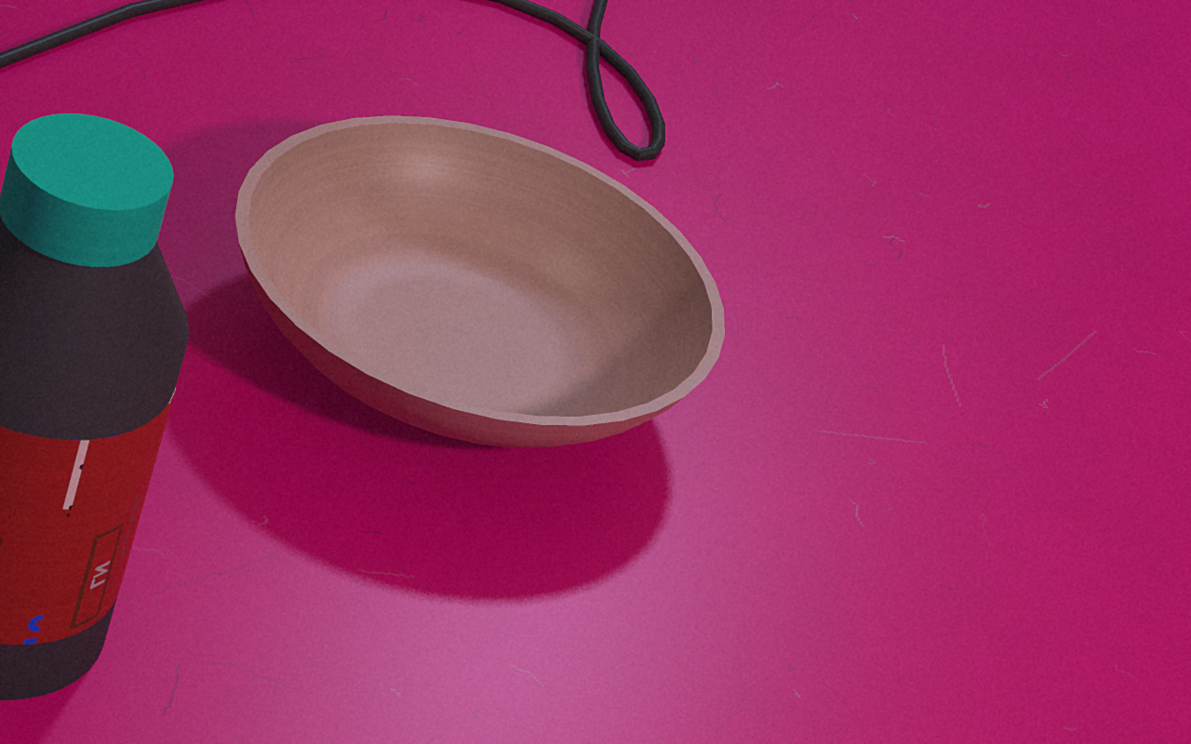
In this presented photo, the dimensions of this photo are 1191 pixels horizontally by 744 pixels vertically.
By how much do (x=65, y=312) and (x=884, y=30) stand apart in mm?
416

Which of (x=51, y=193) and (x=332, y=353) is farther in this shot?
(x=332, y=353)

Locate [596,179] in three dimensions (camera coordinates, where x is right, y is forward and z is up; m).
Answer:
(0.000, 0.880, 0.046)

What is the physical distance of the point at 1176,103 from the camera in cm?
105.2

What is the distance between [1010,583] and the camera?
2.771 feet

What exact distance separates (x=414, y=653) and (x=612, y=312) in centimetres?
13.3

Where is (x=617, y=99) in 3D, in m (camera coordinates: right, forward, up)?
(0.006, 0.965, 0.072)

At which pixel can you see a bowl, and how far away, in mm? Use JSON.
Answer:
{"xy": [476, 281], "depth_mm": 873}

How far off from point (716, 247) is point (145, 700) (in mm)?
246

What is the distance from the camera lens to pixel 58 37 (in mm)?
906

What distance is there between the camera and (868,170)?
0.973 meters

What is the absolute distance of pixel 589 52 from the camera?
0.974 meters

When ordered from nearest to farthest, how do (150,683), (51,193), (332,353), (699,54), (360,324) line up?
(51,193)
(150,683)
(332,353)
(360,324)
(699,54)

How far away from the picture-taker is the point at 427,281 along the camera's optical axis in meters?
0.867

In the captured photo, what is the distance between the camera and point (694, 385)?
823mm

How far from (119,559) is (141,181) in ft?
0.274

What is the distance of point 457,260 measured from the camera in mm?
876

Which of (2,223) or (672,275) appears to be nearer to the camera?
(2,223)
